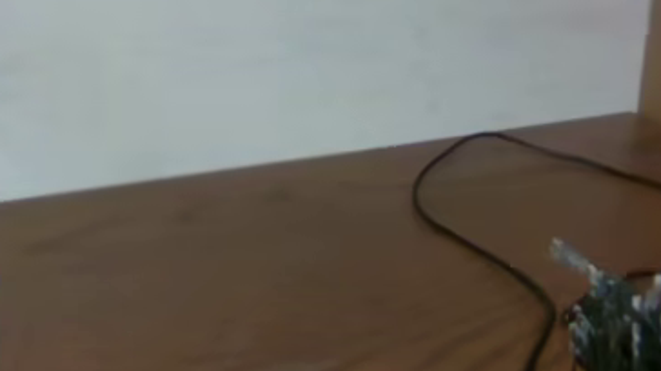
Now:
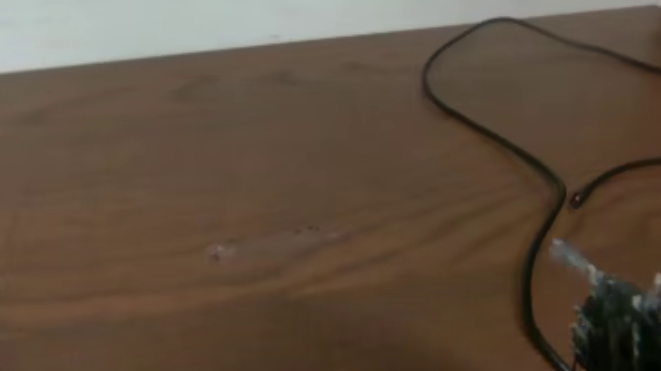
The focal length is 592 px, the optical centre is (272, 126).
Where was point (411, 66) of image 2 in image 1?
[402, 182]
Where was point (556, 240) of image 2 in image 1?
[549, 365]
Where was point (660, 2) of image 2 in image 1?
[634, 109]
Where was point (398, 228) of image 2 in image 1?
[396, 353]
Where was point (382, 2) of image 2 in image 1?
[371, 121]
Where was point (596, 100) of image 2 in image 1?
[580, 212]
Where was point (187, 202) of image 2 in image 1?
[190, 332]
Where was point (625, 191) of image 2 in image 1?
hidden
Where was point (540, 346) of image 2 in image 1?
out of view
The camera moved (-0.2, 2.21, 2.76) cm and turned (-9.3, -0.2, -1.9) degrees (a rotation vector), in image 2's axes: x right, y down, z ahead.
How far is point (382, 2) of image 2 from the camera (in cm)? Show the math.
In image 1: (371, 121)
Lens distortion: small
Without the rotation = (371, 121) rotated by (9.3, 0.2, 1.9) degrees = (376, 27)
Disparity in y = 27 - 2 = 25 px
Pixels from centre = 27 - 126 = -99 px
Depth = (focal length * move down - pixels from centre * move ahead) / disparity = (592 * 2.21 - (-99) * 2.76) / 25 = (1308.32 - (-273.24)) / 25 = 1581.56 / 25 = 63.3 cm
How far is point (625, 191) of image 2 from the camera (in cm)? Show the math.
In image 1: hidden, so can't triangulate
Estimated depth ≈ 38.9 cm
